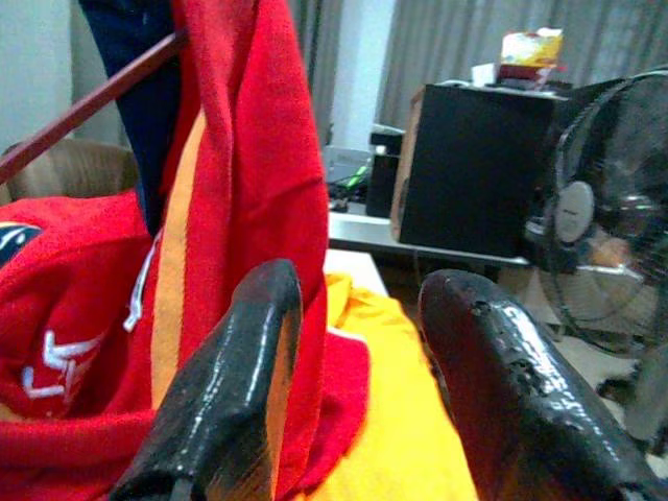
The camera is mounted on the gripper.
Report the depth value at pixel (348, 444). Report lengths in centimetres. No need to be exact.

29

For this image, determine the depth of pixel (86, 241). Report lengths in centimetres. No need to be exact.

24

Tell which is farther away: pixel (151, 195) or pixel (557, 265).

pixel (557, 265)

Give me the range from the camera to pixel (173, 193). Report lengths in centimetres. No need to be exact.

22

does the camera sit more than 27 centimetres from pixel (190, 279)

Nope

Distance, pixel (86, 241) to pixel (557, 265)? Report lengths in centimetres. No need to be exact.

76

